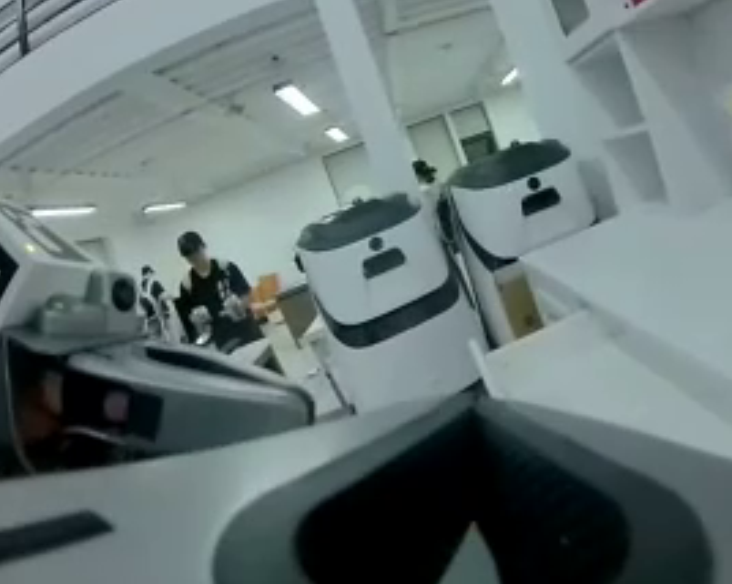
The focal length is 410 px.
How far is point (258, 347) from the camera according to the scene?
2922 mm

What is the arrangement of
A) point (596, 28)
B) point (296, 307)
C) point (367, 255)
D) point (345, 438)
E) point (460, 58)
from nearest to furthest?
point (345, 438) < point (596, 28) < point (367, 255) < point (460, 58) < point (296, 307)

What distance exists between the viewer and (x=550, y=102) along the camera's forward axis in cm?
176.2

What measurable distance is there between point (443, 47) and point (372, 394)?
328.3 cm

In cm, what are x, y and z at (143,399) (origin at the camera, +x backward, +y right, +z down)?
(-17.4, -9.3, 4.6)

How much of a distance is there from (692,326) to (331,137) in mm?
4450

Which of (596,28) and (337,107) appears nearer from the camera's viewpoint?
(596,28)

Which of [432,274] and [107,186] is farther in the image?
[107,186]

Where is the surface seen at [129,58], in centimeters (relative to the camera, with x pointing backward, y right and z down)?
(-219.8, -150.2, -130.0)

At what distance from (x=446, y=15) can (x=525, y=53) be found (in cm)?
172.7

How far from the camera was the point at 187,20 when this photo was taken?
2.103 meters

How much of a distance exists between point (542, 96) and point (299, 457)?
2202 mm

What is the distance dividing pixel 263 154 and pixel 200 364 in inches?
183.22

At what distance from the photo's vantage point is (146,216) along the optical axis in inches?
199.08

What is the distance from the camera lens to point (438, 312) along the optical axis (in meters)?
1.658

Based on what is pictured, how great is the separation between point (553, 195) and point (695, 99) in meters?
0.744

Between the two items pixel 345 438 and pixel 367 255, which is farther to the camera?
pixel 367 255

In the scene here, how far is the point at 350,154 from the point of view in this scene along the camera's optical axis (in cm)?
467.6

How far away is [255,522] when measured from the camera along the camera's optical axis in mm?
64

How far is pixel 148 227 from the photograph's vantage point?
5111 mm

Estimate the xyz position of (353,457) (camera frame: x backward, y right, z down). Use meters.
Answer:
(-0.089, -0.003, 0.035)

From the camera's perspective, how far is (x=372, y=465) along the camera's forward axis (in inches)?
3.39

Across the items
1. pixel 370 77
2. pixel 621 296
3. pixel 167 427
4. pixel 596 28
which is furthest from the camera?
pixel 370 77
